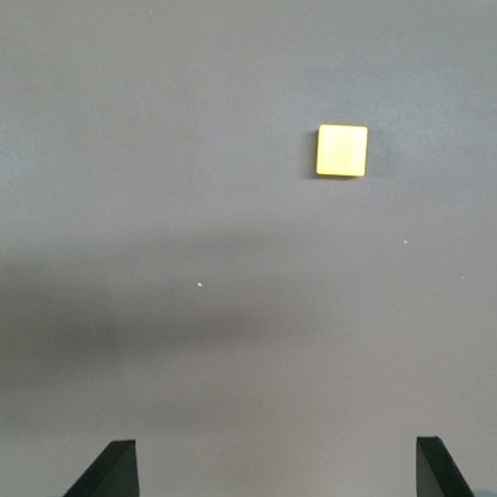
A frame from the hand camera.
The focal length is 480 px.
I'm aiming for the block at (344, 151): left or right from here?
Right, judging by the image.
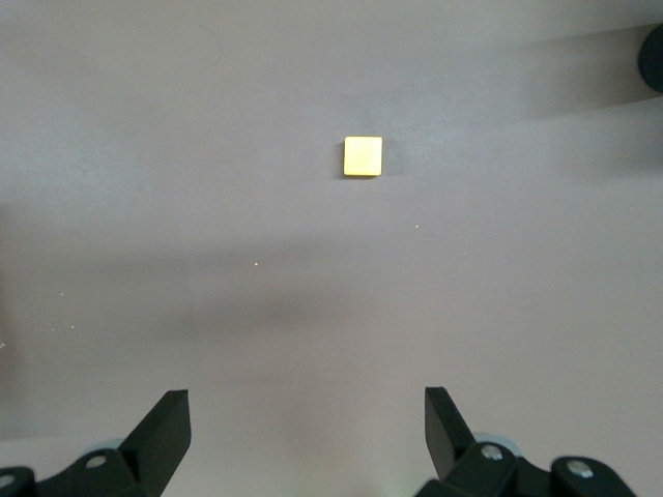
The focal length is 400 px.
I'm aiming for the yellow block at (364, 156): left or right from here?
Right, judging by the image.
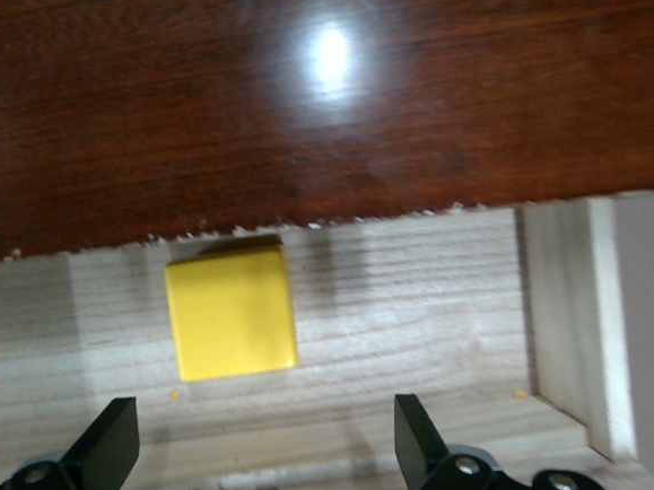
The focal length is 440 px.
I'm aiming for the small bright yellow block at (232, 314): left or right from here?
Left, judging by the image.
